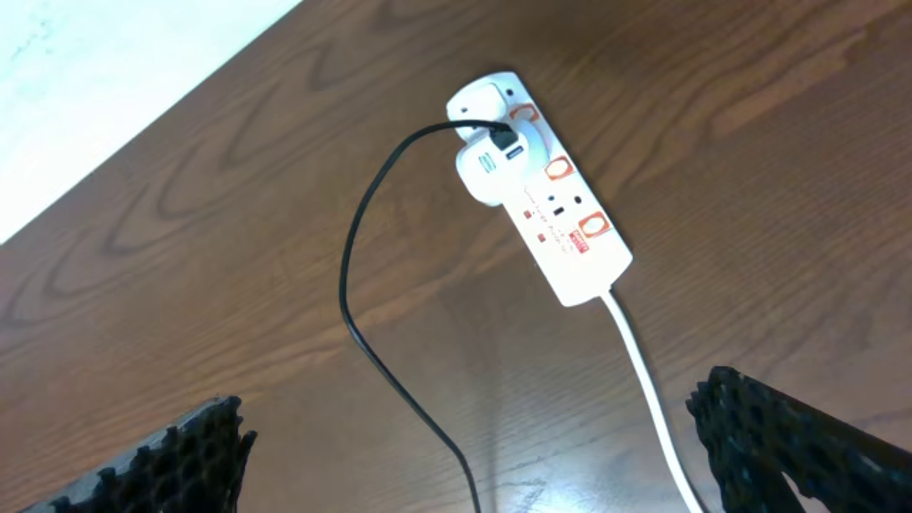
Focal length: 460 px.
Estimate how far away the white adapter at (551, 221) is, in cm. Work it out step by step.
Physical span ~ 20.7 cm
Endpoints: (463, 87), (600, 296)
Span in pixels = sqrt((600 - 463)**2 + (296 - 87)**2) = 250 px
Distance = focal length * physical span / span in pixels = 460 * 20.7 / 250 = 38.1 cm
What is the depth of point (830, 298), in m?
0.33
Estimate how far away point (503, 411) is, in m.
0.39
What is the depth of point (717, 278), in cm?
34.9
